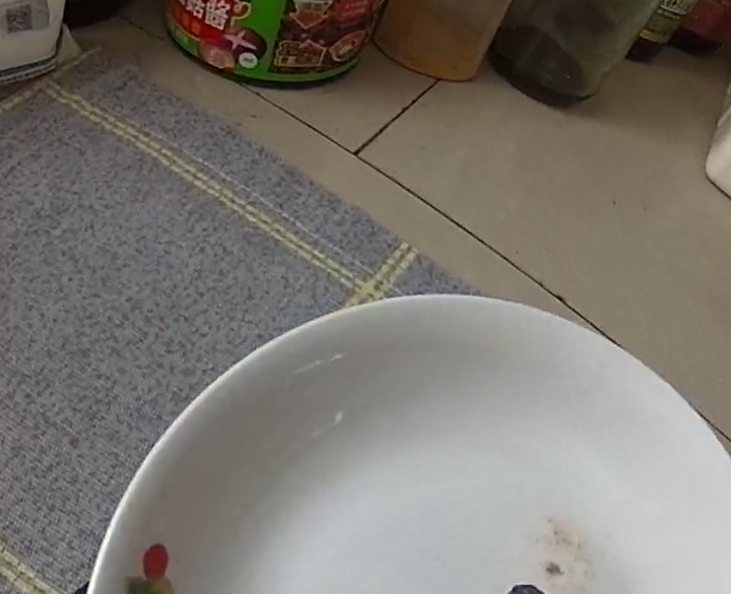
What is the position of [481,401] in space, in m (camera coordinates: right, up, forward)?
(0.027, -0.024, 0.170)

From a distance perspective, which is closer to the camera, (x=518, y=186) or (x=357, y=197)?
(x=357, y=197)

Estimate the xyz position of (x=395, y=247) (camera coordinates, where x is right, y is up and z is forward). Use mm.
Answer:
(11, 18, 273)

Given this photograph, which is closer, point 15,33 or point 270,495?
point 270,495

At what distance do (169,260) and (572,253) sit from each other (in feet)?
0.550

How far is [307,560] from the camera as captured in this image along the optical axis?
0.147 m

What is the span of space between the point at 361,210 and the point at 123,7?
0.158 metres

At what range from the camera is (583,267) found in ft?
0.994

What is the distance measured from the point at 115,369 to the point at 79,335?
0.017m

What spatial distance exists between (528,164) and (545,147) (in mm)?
21

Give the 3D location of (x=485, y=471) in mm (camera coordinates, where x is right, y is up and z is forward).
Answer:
(29, -41, 169)

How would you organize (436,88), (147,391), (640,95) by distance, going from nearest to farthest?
1. (147,391)
2. (436,88)
3. (640,95)

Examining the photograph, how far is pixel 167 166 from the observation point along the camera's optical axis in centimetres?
26.3

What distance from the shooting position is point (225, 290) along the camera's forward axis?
0.785 feet

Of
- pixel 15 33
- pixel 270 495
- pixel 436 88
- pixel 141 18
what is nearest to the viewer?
pixel 270 495

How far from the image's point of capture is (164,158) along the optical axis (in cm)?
26.5

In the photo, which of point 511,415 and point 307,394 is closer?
point 307,394

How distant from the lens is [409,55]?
1.117 ft

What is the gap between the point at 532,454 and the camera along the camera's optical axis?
17.4 cm

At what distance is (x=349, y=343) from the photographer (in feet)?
0.507

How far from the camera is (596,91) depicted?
0.368 metres

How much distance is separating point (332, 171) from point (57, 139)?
0.107 m

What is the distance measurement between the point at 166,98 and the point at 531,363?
0.630 feet
